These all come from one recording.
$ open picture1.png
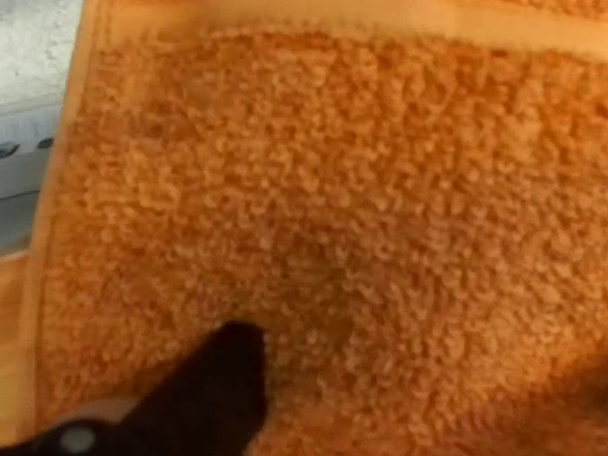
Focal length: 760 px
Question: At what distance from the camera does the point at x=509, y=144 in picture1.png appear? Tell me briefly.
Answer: It's 5.1 in away.

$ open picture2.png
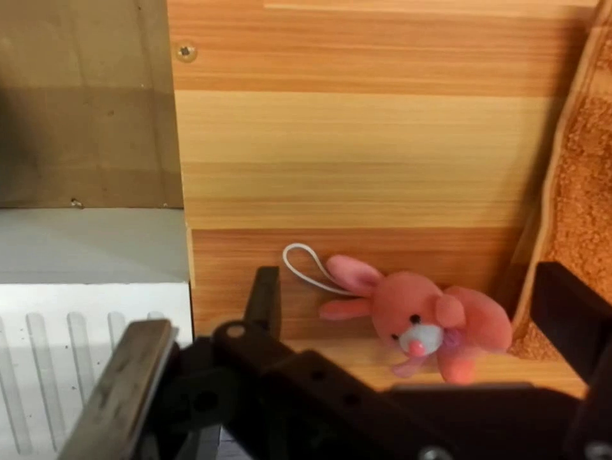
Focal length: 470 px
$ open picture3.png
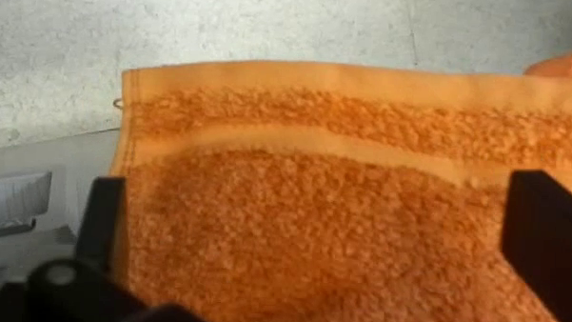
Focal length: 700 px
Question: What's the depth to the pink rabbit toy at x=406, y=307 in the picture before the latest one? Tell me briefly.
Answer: About 7.9 in from the camera.

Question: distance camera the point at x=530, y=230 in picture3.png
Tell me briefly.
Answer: 6.0 in.

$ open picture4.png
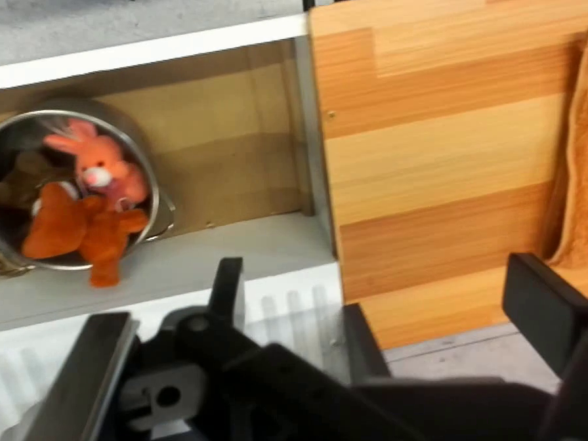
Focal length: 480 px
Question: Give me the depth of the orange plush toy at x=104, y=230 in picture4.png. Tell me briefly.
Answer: The orange plush toy at x=104, y=230 in picture4.png sits about 13.6 in away.

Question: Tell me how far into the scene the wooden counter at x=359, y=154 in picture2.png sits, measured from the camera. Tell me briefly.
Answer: The depth is 7.9 in.

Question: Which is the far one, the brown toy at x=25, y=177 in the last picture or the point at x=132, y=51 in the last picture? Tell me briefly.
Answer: The brown toy at x=25, y=177 in the last picture is further.

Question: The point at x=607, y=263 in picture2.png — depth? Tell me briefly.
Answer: 7.8 in from the camera.

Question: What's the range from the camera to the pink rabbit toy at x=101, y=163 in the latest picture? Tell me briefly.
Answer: I'd estimate 13.6 in.

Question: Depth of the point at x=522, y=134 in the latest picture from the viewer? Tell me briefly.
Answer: Close to 12.2 in.

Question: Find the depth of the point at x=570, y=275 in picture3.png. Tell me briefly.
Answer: Around 5.5 in.

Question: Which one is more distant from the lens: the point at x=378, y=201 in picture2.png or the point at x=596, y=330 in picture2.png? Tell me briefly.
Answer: The point at x=378, y=201 in picture2.png is farther.

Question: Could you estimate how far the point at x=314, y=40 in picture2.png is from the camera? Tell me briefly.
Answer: 7.2 in from the camera.

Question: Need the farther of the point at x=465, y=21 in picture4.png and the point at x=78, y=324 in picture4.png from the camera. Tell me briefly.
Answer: It would be the point at x=78, y=324 in picture4.png.

